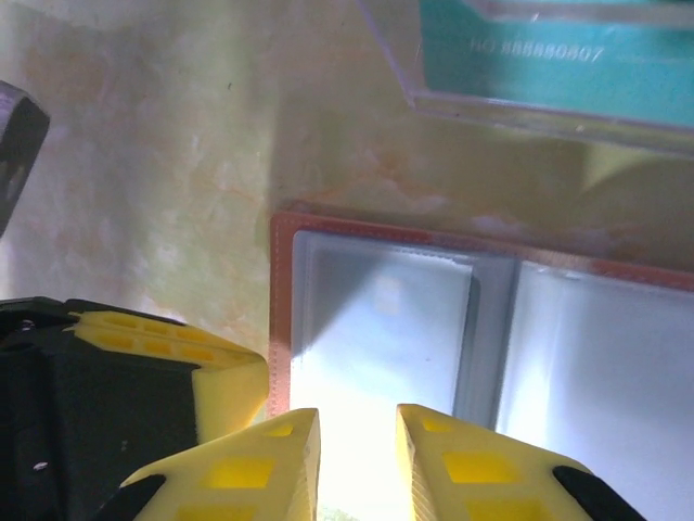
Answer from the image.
Q1. I'm checking: the teal credit card at <542, 49> further than 4 centimetres from the camera?
A. No
B. Yes
A1. B

Q2. So how far away from us is the point at <16, 238> in this picture?
A. 13 centimetres
B. 27 centimetres
A2. B

Q3. Which is at less depth: the point at <361, 159> or the point at <517, 394>?
A. the point at <361, 159>
B. the point at <517, 394>
A3. B

Q4. is the camera less than 10 centimetres away from the point at <233, 377>
A. No
B. Yes
A4. A

